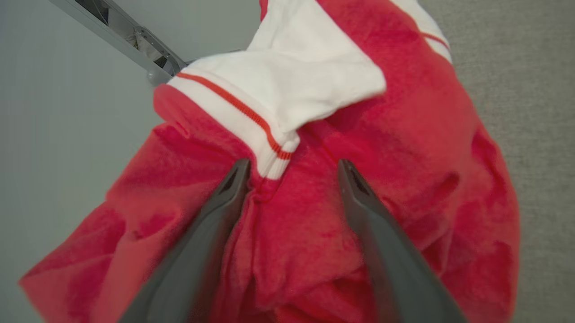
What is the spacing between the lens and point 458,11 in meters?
0.135

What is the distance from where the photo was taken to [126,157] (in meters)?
0.445

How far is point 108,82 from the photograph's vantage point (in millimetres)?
402

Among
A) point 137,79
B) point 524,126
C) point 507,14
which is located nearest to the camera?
point 524,126

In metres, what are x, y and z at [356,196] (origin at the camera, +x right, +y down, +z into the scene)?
(0.026, 0.016, 0.083)

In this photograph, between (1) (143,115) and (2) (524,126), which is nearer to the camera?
(2) (524,126)

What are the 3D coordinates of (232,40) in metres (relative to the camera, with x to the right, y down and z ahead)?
(-0.163, -0.340, 0.648)

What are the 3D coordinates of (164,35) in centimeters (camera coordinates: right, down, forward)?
(-37.7, -36.8, 66.0)

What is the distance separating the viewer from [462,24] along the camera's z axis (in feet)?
0.431

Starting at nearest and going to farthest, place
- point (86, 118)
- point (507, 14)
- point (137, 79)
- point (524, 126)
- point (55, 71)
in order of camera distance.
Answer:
point (524, 126) → point (507, 14) → point (55, 71) → point (86, 118) → point (137, 79)

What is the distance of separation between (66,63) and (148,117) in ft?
0.536

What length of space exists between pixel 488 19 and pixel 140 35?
2.658 feet

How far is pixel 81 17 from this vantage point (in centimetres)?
35.0

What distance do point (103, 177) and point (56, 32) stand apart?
25.4 centimetres

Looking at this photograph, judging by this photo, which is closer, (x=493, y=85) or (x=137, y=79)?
(x=493, y=85)

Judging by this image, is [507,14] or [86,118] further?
[86,118]

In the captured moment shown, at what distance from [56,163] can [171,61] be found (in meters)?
0.496

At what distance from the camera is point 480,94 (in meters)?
0.113

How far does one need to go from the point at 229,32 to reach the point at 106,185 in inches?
19.40

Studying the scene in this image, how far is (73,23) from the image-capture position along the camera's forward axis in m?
0.343

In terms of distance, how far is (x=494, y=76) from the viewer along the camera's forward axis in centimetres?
11.3

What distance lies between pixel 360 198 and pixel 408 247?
0.023 m

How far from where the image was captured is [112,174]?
42.6cm
